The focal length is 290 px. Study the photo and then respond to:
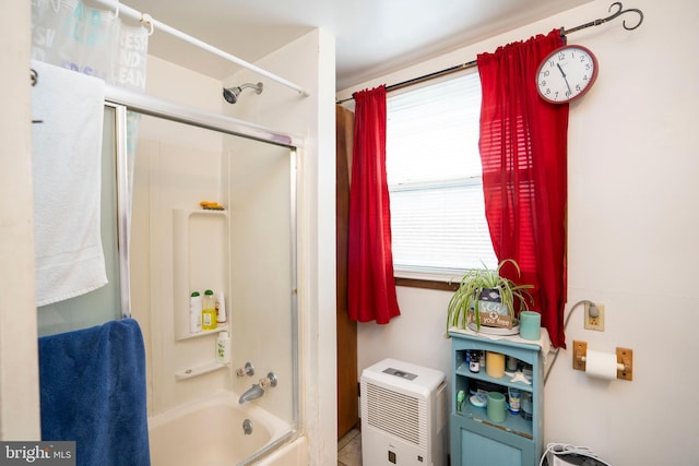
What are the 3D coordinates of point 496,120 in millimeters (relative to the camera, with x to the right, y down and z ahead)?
(741, -567, 1470)

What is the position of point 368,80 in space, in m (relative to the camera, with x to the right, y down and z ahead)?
(0.13, -1.05, 2.01)

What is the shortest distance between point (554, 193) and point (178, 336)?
2149 mm

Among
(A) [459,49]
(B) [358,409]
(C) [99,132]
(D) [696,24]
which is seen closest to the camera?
(C) [99,132]

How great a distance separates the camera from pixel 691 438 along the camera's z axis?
1.13 metres

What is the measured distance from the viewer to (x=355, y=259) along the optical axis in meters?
1.86

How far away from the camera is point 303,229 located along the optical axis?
1.53 m

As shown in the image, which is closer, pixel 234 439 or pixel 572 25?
pixel 572 25

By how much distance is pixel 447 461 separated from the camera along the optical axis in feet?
5.11

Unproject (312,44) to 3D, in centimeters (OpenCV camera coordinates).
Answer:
(-19, -97, 149)

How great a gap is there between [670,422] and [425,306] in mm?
1065

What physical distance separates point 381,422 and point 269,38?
6.91 feet

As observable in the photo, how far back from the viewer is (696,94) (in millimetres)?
1115

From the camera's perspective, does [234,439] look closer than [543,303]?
No

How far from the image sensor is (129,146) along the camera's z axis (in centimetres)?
92

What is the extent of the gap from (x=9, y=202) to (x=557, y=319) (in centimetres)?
172

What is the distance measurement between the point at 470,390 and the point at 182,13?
7.69ft

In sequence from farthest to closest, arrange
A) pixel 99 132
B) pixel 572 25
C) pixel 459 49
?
1. pixel 459 49
2. pixel 572 25
3. pixel 99 132

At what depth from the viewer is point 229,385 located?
75.9 inches

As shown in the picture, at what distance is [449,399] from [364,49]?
2.03m

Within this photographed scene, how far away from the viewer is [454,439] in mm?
1374

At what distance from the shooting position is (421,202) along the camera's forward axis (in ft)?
5.93
